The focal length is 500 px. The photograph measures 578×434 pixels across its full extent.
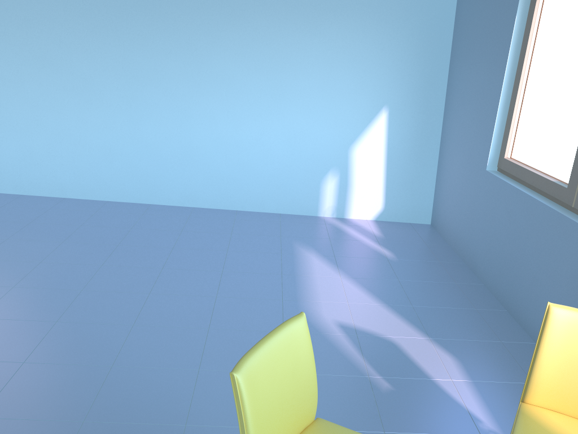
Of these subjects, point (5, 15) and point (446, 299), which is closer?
point (446, 299)

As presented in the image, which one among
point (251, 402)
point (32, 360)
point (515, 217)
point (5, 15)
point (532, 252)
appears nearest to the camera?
point (251, 402)

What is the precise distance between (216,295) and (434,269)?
5.16 ft

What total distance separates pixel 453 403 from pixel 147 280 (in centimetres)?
187

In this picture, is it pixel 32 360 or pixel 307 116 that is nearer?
pixel 32 360

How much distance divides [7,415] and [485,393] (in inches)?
78.3

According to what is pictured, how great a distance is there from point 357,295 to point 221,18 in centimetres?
255

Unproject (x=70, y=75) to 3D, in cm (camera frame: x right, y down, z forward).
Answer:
(-182, -118, 418)

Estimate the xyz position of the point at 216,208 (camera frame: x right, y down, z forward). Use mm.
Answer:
(-653, -79, 4507)

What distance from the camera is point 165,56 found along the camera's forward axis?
13.6 feet

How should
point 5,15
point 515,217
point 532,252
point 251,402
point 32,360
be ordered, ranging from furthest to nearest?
point 5,15 → point 515,217 → point 532,252 → point 32,360 → point 251,402

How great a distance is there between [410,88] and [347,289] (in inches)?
79.8

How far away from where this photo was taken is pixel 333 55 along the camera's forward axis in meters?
4.19

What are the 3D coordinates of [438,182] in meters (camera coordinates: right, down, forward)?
(1.30, -0.30, 4.34)

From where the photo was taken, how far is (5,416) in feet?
6.27

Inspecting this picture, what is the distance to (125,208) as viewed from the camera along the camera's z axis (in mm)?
4339

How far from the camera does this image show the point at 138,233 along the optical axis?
381cm

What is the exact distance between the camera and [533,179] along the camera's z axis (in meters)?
2.89

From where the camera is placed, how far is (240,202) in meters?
4.48

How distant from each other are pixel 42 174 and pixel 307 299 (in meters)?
2.88

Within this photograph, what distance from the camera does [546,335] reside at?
156 centimetres

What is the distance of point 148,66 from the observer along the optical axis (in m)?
4.16
